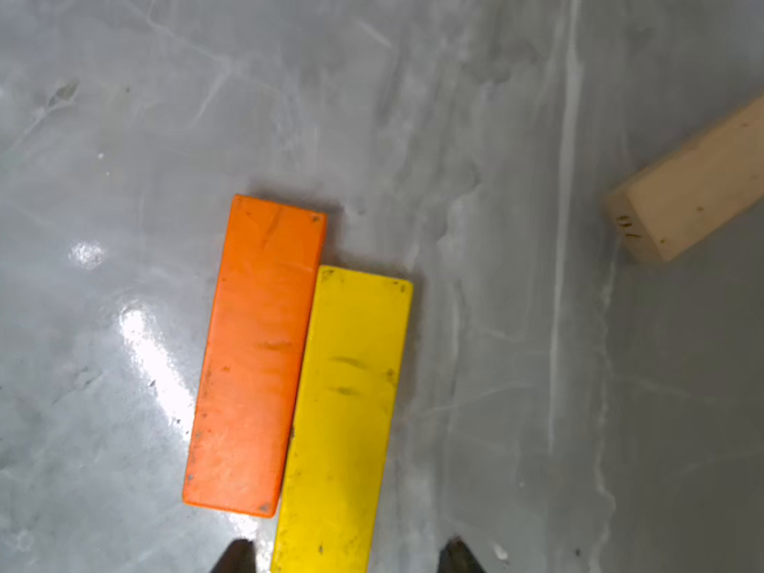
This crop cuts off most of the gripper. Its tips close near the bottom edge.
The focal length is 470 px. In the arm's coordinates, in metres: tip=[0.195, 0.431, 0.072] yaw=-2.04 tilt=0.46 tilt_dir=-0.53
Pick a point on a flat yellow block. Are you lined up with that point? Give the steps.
Flat yellow block: at (344, 418)
Going straight down, the gripper lands at: (341, 478)
Error right in the image ≈ 0.001 m
Error up in the image ≈ 0.017 m
Image right, in the arm's axes = (cos(yaw), sin(yaw)) = (cos(-2.04), sin(-2.04)) = (-0.452, -0.892)
Image up, in the arm's axes = (-sin(yaw), cos(yaw)) = (0.892, -0.452)
Move = error right × image right + error up × image up = 0.001 × (-0.452, -0.892) + 0.017 × (0.892, -0.452) = (0.015, -0.009) m
Target = tip + move = (0.195, 0.431) + (0.015, -0.009) = (0.210, 0.422) m
Length of the move = √(0.015² + (-0.009)²) = 0.017 m
Lined up (within 0.02 m)? 0.017 < 0.02, so yes
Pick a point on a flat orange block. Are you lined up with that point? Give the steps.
Flat orange block: at (257, 354)
Going straight down, the gripper lands at: (341, 478)
Error right in the image ≈ -0.026 m
Error up in the image ≈ 0.035 m
Image right, in the arm's axes = (cos(yaw), sin(yaw)) = (cos(-2.04), sin(-2.04)) = (-0.452, -0.892)
Image up, in the arm's axes = (-sin(yaw), cos(yaw)) = (0.892, -0.452)
Move = error right × image right + error up × image up = -0.026 × (-0.452, -0.892) + 0.035 × (0.892, -0.452) = (0.043, 0.007) m
Target = tip + move = (0.195, 0.431) + (0.043, 0.007) = (0.238, 0.438) m
Length of the move = √(0.043² + 0.007²) = 0.044 m
Lined up (within 0.02 m)? 0.044 ≥ 0.02, so no
